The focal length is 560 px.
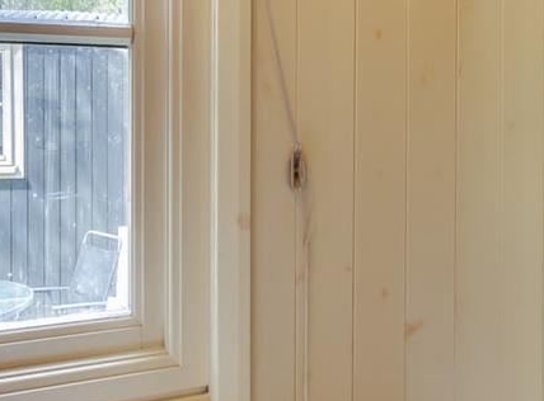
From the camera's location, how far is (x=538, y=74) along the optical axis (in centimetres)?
93

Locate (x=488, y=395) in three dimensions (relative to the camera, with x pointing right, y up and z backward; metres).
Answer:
(0.35, -0.31, -0.95)

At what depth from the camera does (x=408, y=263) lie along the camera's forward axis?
2.86ft

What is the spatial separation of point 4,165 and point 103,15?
24cm

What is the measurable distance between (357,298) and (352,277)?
34 mm

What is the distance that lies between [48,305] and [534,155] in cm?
80

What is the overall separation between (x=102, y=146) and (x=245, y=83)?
22cm

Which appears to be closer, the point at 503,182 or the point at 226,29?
the point at 226,29

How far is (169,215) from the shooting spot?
785 millimetres

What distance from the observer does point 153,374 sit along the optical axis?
79 centimetres

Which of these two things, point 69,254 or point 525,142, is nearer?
point 69,254

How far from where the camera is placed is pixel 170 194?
0.78 m

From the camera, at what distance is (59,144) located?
758 millimetres

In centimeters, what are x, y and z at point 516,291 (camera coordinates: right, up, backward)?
(41, -15, -95)

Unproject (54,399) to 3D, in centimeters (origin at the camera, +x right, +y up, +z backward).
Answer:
(-27, -24, -73)

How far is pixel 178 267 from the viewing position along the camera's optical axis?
2.58ft

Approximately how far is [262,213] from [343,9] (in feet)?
1.05

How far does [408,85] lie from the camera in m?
0.84

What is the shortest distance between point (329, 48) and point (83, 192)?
403mm

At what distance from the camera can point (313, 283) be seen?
0.82m
